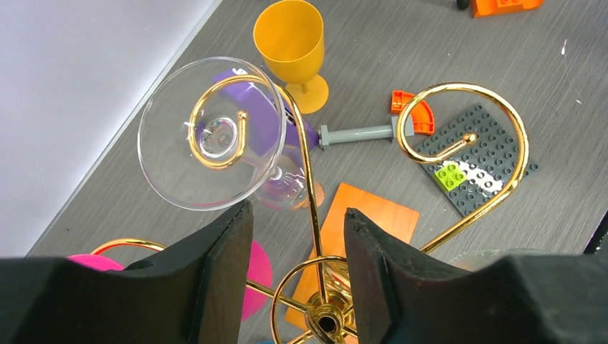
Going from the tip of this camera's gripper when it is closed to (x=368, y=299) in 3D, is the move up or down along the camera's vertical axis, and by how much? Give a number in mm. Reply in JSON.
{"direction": "down", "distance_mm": 20}

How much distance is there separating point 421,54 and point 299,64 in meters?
0.253

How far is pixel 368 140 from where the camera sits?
0.487 m

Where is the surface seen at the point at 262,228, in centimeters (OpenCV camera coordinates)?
(-6.4, 8.8, 48.4)

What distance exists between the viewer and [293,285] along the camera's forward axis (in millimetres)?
457

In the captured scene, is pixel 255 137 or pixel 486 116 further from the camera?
pixel 486 116

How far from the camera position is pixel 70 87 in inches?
18.37

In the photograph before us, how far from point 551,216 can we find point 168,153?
0.496m

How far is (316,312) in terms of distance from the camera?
5.52 inches

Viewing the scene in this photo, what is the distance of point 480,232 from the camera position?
0.434 metres

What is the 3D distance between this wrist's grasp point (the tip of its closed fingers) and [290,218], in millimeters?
336

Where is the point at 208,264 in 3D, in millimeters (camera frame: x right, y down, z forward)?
(-24, 23, 78)

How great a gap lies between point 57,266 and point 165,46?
62.9cm

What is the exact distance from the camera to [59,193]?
0.543 meters

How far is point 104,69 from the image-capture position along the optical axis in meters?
0.496

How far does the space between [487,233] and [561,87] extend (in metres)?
0.249

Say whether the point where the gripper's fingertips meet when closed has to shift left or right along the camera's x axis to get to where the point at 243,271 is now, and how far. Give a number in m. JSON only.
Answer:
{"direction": "left", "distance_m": 0.021}

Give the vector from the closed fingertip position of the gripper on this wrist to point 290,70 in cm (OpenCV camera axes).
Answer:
(-1.4, -14.2, 22.4)

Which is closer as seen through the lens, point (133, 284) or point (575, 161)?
point (133, 284)

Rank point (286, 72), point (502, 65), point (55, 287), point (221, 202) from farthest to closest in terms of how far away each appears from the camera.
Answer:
point (502, 65)
point (286, 72)
point (221, 202)
point (55, 287)

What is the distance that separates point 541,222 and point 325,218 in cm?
30.0

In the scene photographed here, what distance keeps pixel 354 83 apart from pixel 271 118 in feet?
1.305

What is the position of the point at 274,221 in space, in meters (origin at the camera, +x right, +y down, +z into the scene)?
(-0.046, 0.075, 0.484)

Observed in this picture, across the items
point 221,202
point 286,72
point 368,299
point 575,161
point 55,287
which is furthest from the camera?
point 575,161

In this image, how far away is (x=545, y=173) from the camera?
0.436m

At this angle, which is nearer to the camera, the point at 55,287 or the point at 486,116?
the point at 55,287

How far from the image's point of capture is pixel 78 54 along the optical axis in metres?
0.451
